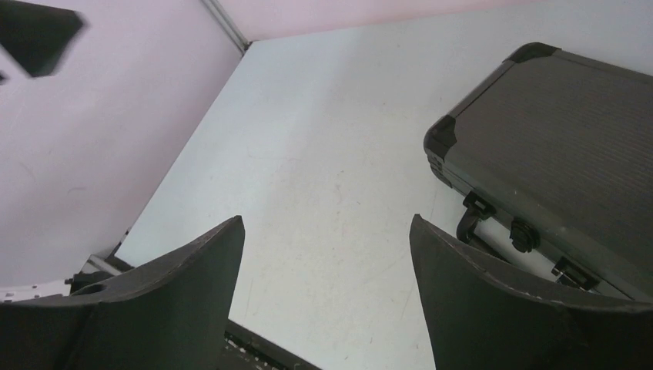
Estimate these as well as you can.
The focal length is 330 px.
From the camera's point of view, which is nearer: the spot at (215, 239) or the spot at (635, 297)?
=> spot at (215, 239)
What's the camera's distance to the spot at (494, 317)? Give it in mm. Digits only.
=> 74
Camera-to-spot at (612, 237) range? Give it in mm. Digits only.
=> 297
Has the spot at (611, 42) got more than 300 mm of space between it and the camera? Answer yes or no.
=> yes
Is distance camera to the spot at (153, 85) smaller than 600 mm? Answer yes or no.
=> no
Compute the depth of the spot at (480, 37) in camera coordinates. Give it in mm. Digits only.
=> 609
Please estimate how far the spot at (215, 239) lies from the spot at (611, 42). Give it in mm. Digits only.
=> 639
